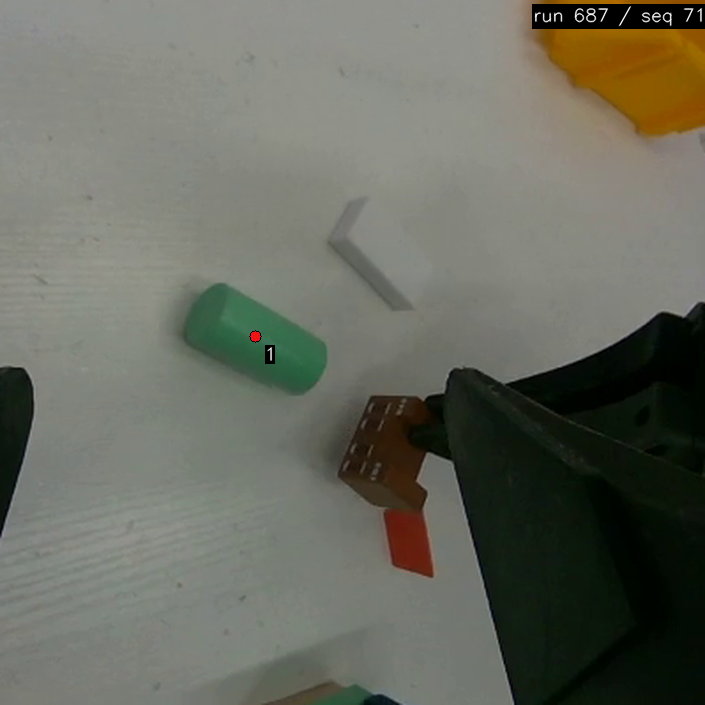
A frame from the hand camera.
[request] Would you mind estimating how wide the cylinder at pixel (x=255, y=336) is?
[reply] 3.1 cm
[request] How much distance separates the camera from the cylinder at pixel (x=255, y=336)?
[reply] 29.4 cm
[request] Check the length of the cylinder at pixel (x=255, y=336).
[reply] 6.6 cm
